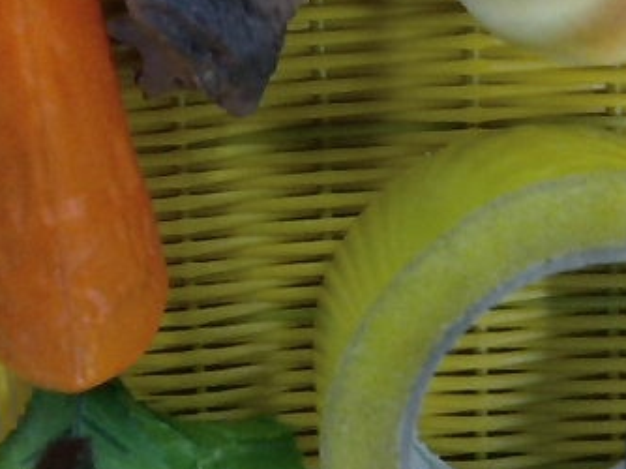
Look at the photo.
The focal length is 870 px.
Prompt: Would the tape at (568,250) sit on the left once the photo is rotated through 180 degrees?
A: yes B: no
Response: A

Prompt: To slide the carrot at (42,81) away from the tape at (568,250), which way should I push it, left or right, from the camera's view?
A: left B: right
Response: A

